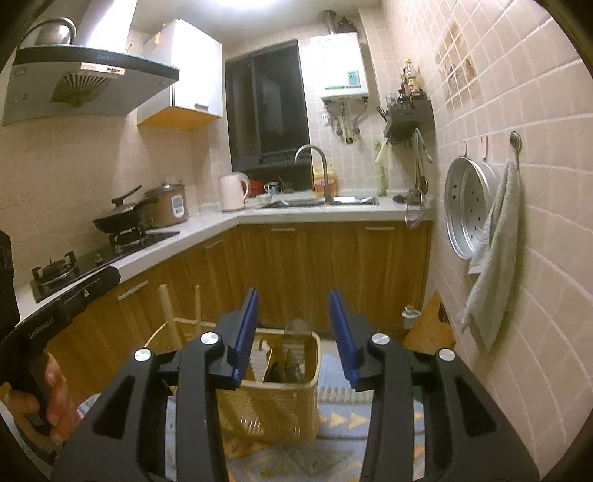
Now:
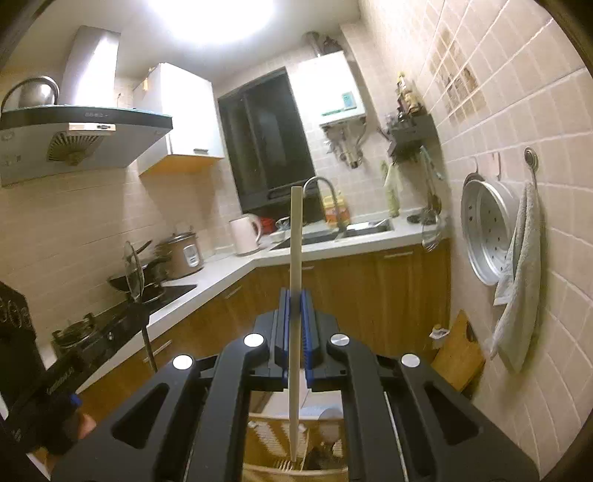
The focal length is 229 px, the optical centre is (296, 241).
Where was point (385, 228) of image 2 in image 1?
[370, 203]
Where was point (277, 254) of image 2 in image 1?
[261, 213]
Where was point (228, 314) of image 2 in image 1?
[206, 265]
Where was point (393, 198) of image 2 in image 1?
[383, 178]
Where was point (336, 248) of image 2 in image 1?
[319, 213]
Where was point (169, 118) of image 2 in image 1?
[177, 70]
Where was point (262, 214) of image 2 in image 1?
[252, 177]
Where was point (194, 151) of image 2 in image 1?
[194, 106]
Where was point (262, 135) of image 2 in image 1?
[263, 101]
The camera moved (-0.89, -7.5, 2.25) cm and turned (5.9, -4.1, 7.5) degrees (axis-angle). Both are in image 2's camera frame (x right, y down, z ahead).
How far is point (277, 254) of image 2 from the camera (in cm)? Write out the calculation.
In image 1: (261, 213)
Lens distortion: small
Without the rotation = (261, 213) rotated by (-5.9, 4.1, -7.5) degrees = (276, 240)
Parallax in y = 240 - 254 = -14 px
Pixels from centre = 240 - 241 = -1 px
Depth = (focal length * move down - pixels from centre * move ahead) / parallax = (229 * (-7.5) - (-1) * 2.25) / (-14) = (-1717.5 - (-2.25)) / (-14) = -1715.25 / (-14) = 122.5 cm
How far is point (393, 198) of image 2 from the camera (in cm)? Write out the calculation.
In image 1: (383, 178)
Lens distortion: too large to triangulate
Depth ~ 140.2 cm
